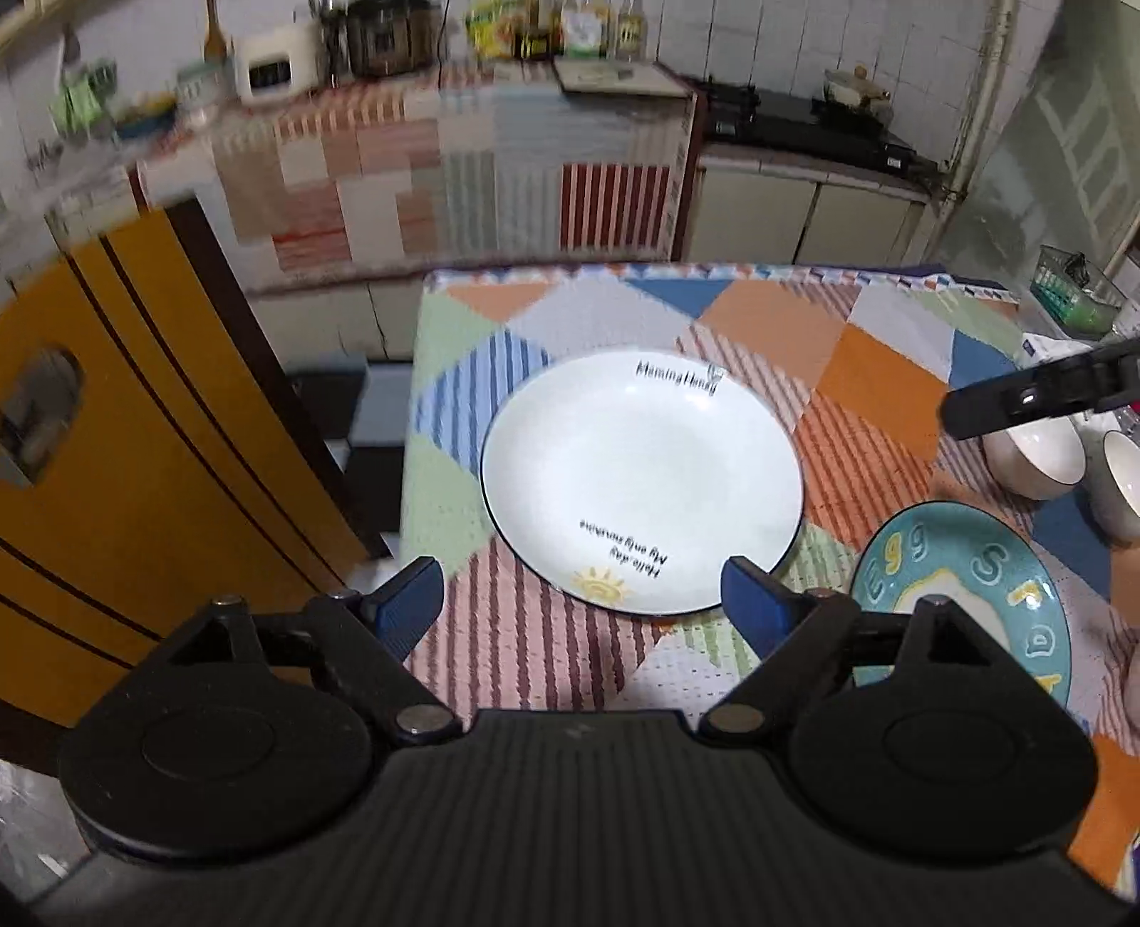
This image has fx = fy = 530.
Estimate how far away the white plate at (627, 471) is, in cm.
32.9
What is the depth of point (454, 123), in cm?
96.3
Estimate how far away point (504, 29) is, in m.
1.078
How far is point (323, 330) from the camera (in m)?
1.350
